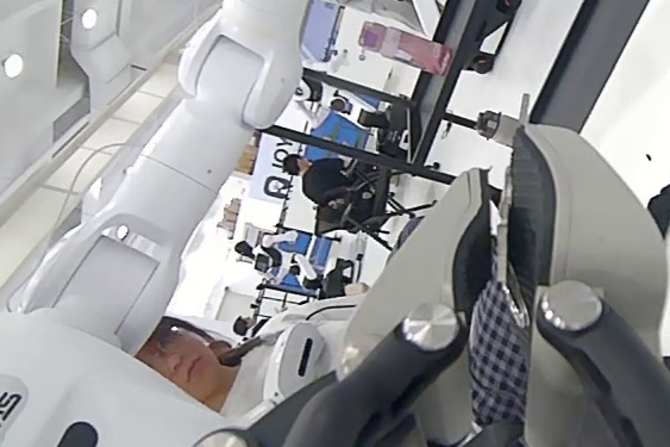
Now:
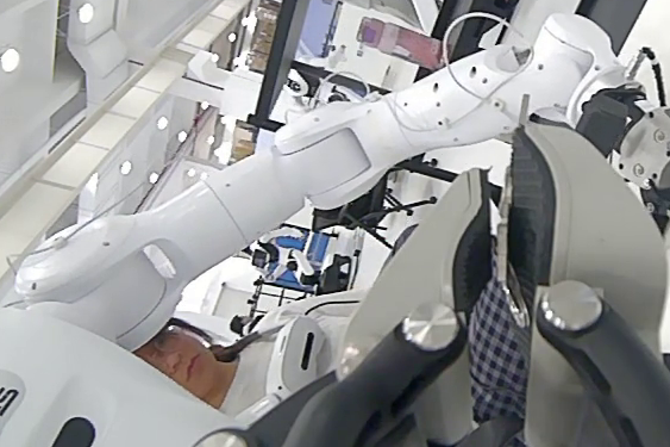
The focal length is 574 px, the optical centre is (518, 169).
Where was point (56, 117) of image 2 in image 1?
[60, 122]
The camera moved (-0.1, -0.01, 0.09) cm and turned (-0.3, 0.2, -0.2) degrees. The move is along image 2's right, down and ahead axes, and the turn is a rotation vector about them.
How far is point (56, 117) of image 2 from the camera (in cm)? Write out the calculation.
Same point in image 1: (60, 122)
Lens distortion: too large to triangulate
Estimated depth ≈ 523.9 cm
